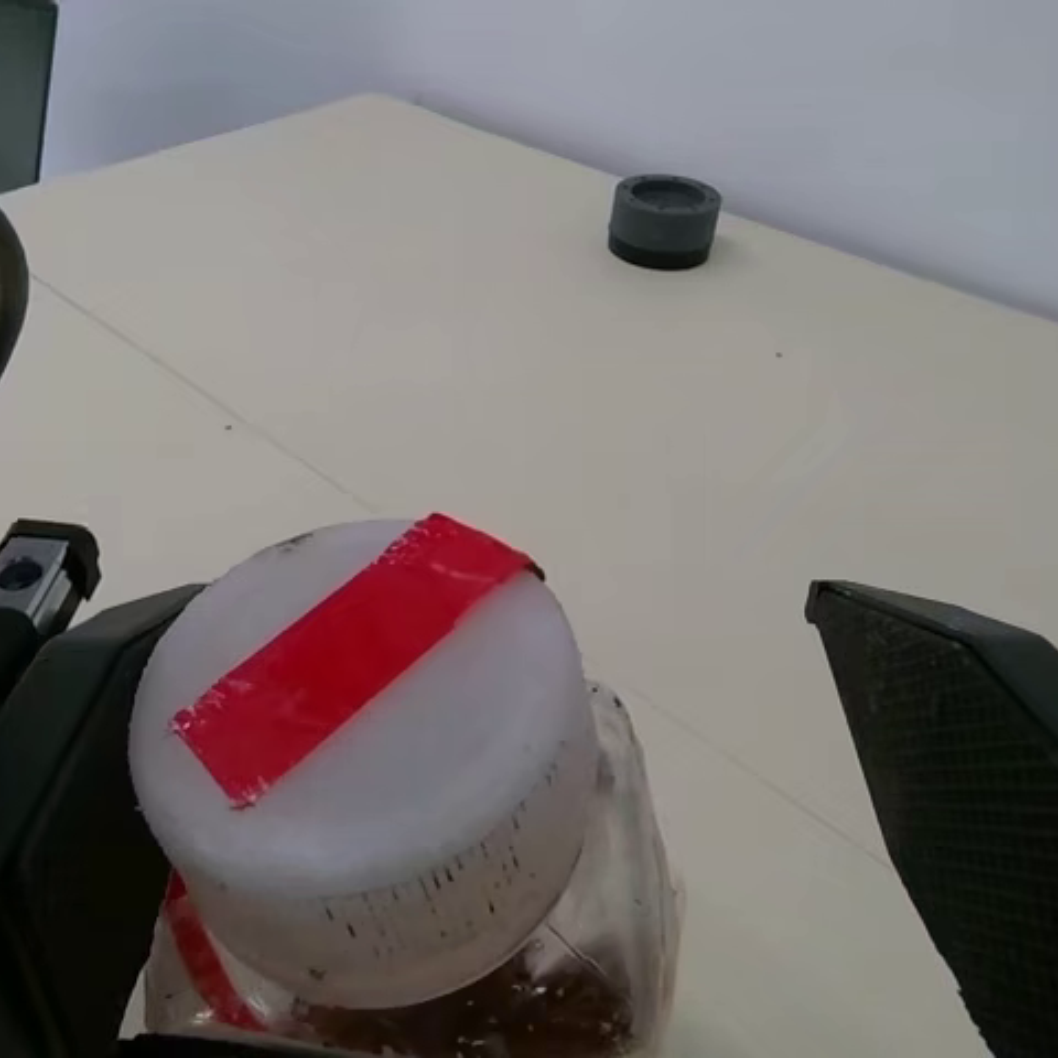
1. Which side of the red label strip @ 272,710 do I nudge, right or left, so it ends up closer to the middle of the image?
Left.
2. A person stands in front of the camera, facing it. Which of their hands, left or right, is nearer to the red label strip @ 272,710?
Right.
